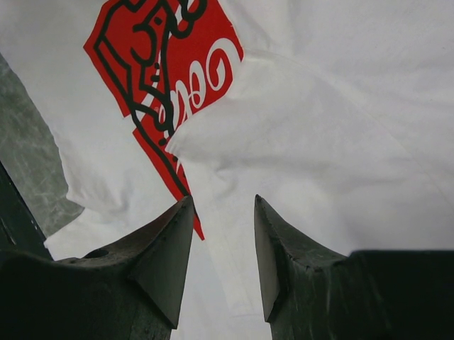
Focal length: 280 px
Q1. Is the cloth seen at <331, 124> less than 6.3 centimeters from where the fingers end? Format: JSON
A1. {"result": false}

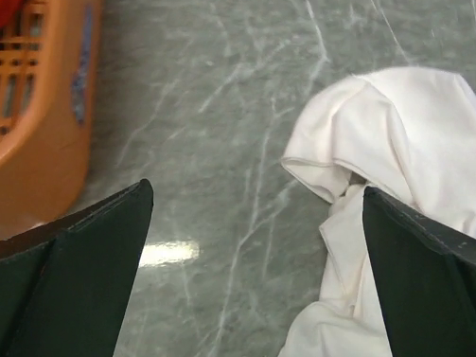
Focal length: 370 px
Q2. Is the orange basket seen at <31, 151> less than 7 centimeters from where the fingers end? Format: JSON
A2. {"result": false}

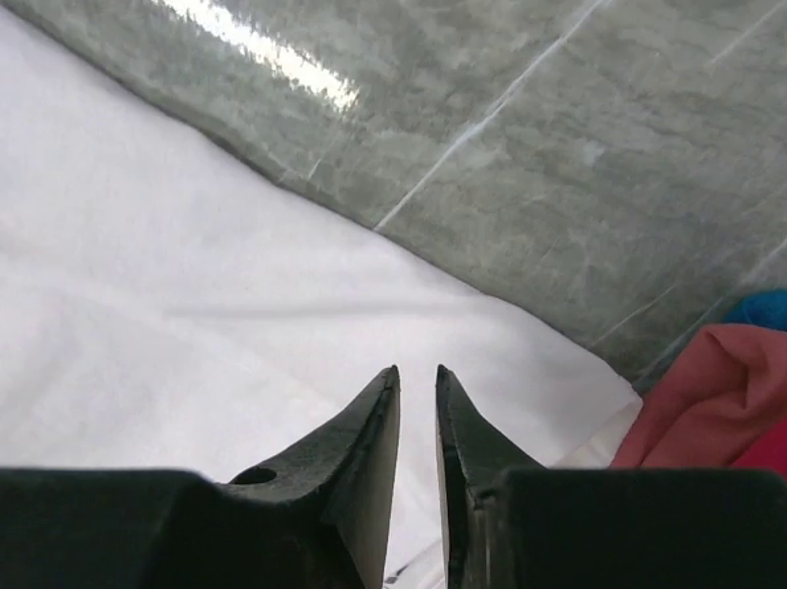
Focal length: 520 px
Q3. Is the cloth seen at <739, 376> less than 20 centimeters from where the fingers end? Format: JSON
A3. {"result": true}

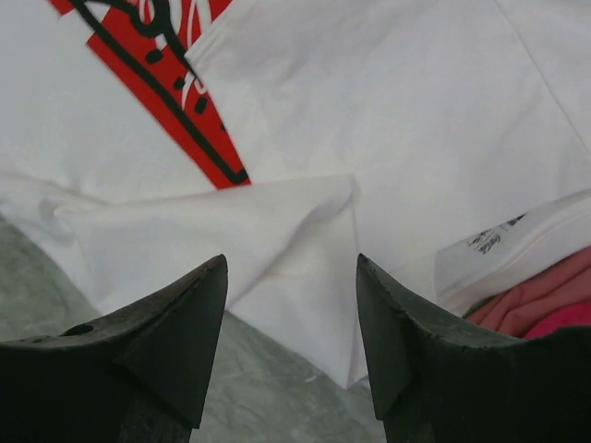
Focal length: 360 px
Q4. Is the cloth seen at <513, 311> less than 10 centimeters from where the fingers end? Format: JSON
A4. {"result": false}

